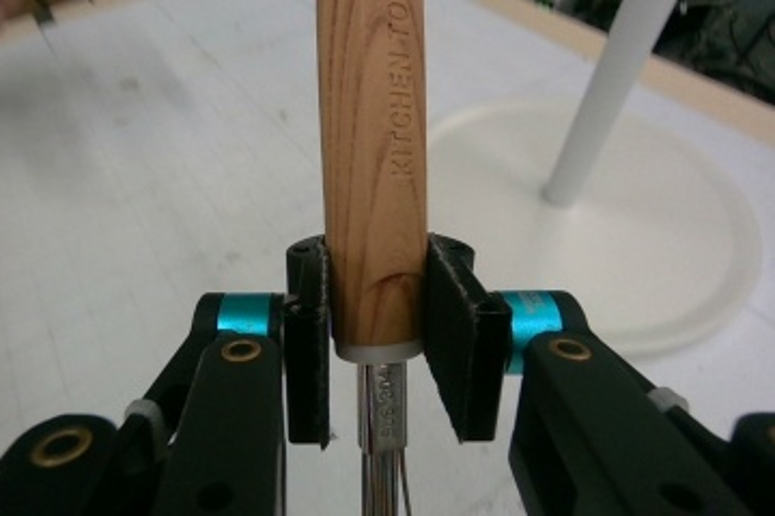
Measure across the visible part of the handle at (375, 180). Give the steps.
True size: about 2.0 cm
Opposite edges: (324, 182), (425, 179)
Size in the image = sqrt((425 - 324)^2 + (182 - 179)^2) = 101 px
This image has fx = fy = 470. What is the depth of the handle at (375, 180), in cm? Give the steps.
Distance from the camera = focal length * true size / size in the image = 470 * 2.0 / 101 = 9.3 cm
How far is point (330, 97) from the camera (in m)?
0.092
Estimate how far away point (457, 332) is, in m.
0.081
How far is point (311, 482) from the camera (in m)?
0.200
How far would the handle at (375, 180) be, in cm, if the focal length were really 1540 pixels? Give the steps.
Distance from the camera = focal length * true size / size in the image = 1540 * 2.0 / 101 = 30.5 cm
